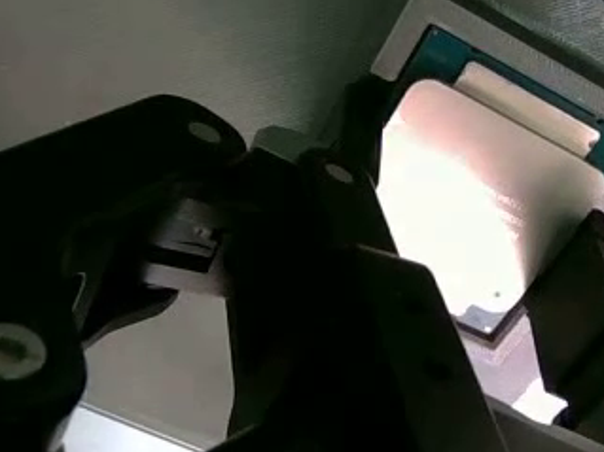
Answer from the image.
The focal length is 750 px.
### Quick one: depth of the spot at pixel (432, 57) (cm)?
13.1 cm

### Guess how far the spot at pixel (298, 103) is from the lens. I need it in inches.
5.9 in

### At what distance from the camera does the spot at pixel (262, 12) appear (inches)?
5.5 in

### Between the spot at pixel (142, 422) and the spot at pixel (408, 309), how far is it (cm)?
13.8 cm

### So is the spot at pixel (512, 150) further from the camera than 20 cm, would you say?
no

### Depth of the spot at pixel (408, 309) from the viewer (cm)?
8.9 cm

